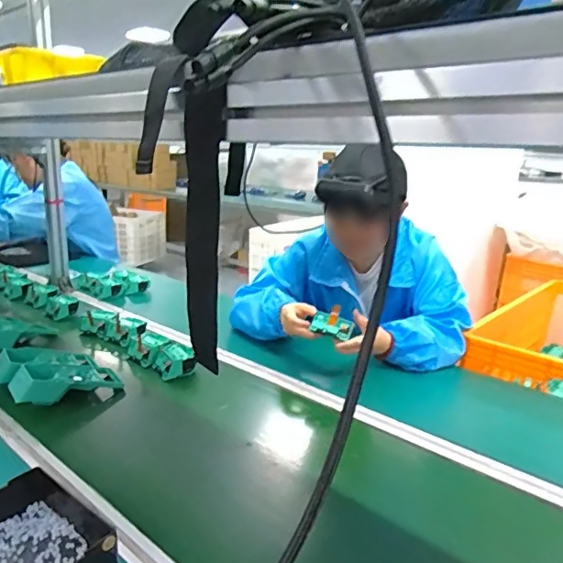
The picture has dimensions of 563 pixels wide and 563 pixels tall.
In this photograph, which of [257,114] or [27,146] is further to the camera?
[27,146]

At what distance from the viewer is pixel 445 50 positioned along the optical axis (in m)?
0.28

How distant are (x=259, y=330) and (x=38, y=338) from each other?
0.50m

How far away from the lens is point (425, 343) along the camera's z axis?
1.05m

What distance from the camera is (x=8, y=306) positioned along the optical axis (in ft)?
4.46

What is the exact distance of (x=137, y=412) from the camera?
0.88m

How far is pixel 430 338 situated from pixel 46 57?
0.87m

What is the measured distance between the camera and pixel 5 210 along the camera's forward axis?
1758mm

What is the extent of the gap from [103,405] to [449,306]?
73.7 centimetres

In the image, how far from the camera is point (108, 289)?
4.724 ft

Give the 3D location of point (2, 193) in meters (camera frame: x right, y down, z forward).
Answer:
(-1.391, -0.437, 2.461)

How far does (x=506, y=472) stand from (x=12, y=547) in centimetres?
64.7

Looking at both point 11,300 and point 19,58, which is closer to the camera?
point 19,58

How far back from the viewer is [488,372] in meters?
1.09

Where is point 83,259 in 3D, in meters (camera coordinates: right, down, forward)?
(-0.758, -0.079, 1.912)

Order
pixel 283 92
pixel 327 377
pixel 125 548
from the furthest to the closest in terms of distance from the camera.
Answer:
1. pixel 327 377
2. pixel 125 548
3. pixel 283 92

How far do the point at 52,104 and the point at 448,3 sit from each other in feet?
1.34

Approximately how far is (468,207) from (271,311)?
103.9 centimetres

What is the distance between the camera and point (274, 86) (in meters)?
0.35

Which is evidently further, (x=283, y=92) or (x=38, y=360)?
(x=38, y=360)

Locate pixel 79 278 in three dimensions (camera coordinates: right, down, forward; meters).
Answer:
(-0.617, -0.008, 1.518)

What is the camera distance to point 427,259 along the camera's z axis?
3.881 feet

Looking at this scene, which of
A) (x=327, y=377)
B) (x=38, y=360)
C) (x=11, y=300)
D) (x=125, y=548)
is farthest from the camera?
(x=11, y=300)
